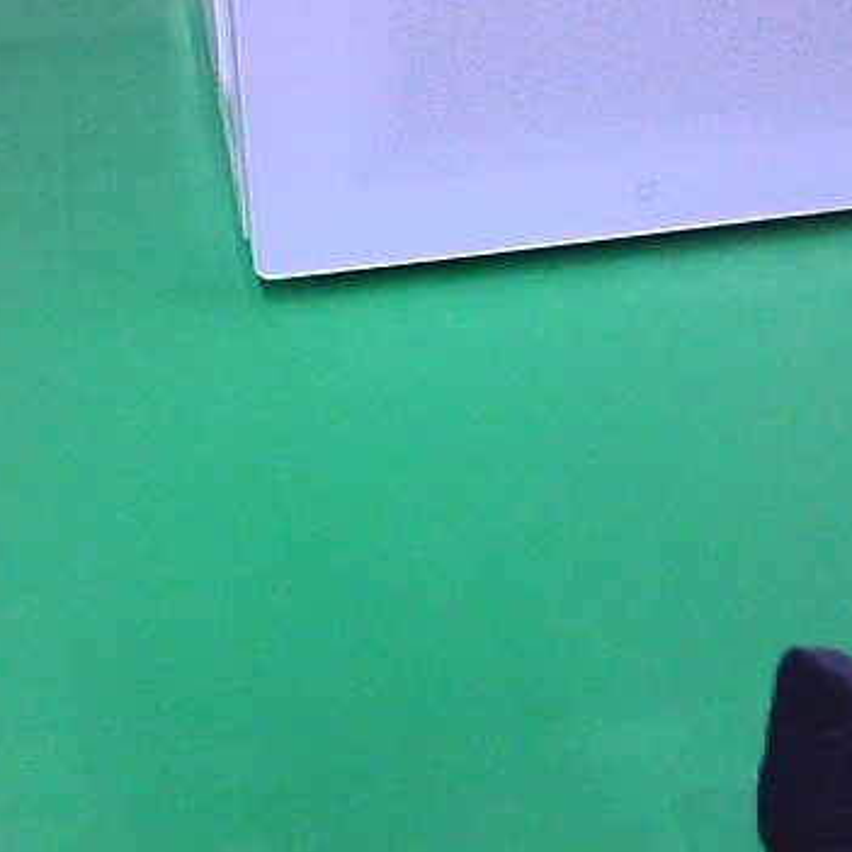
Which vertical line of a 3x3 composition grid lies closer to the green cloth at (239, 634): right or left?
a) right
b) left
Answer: b
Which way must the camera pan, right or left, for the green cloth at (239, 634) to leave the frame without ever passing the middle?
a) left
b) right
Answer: b
